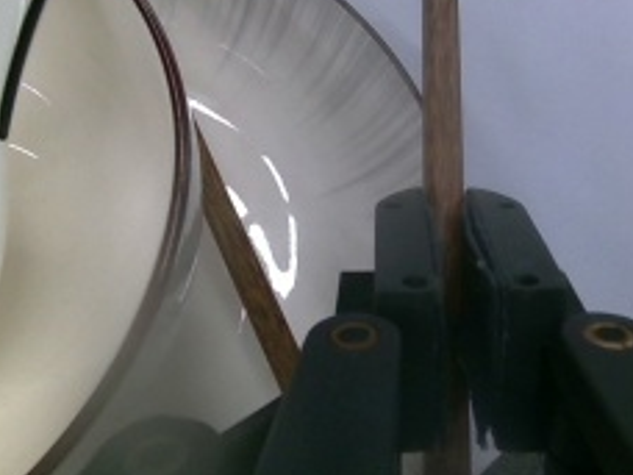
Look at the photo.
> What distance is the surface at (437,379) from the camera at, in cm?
Around 7.9 centimetres.
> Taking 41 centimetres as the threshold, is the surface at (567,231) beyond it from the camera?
nope
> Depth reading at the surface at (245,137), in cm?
I'd say 15.6 centimetres.
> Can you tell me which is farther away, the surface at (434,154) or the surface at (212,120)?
The surface at (212,120).
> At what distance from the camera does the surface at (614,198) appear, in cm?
Its depth is about 16.8 centimetres.
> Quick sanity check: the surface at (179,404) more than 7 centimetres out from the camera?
yep
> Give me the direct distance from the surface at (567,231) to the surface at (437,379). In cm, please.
10.4 centimetres
